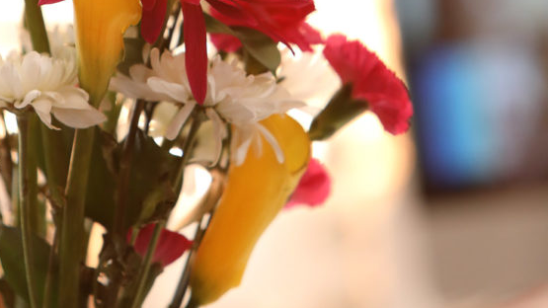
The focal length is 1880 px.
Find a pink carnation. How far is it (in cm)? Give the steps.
Pixel: (370, 81)
Edges: (330, 37), (409, 124)
Size in pixels = sqrt((409 - 330)**2 + (124 - 37)**2) = 118 px
Actual size ~ 4.6 cm
Distance = focal length * actual size / size in pixels = 1880 * 4.6 / 118 = 73.3 cm
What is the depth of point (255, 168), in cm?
71.0
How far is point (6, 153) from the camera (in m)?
0.718
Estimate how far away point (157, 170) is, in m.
0.689
